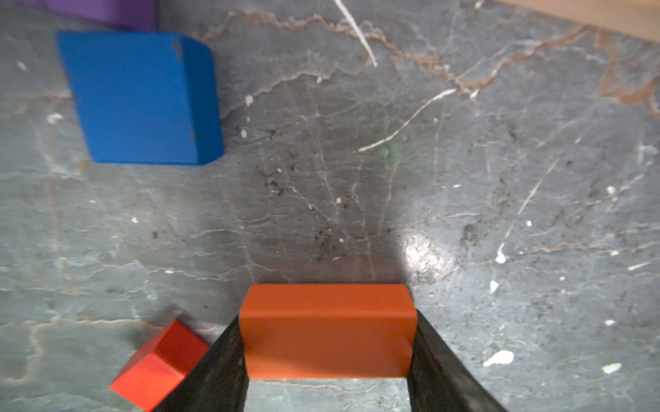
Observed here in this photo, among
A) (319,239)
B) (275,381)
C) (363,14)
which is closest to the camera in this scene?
(363,14)

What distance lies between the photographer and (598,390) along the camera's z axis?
110 millimetres

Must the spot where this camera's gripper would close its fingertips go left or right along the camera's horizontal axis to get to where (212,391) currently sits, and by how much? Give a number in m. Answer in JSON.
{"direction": "left", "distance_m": 0.036}

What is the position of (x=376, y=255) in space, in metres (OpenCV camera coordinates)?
(0.018, 0.021, 0.088)

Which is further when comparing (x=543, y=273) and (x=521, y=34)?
(x=543, y=273)

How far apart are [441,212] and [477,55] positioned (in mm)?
46

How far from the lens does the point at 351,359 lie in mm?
82

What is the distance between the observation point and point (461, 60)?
0.067m

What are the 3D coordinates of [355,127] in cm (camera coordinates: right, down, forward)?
(0.8, -2.0, 7.3)

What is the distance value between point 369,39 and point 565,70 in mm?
58

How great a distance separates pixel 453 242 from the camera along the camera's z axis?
0.281ft

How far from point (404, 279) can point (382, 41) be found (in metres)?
0.077

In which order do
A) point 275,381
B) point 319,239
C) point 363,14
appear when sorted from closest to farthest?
1. point 363,14
2. point 319,239
3. point 275,381

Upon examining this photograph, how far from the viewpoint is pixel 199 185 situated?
0.080 m

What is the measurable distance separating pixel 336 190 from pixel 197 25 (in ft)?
0.197

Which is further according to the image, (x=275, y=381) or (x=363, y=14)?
(x=275, y=381)

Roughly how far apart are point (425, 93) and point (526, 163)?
41mm

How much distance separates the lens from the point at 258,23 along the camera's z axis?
0.065m

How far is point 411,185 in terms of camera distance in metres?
0.079

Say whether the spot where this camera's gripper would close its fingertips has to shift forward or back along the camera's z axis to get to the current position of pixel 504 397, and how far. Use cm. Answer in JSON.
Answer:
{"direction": "forward", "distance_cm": 1.7}

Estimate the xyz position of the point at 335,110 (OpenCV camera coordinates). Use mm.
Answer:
(2, -25, 72)

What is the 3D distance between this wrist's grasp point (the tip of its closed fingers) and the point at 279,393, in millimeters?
49

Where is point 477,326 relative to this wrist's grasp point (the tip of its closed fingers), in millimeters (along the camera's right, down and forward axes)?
(64, 1, 4)

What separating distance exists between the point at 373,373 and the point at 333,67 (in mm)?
99

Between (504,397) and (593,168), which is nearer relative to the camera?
(593,168)

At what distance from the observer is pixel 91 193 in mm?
81

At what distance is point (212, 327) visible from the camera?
100 millimetres
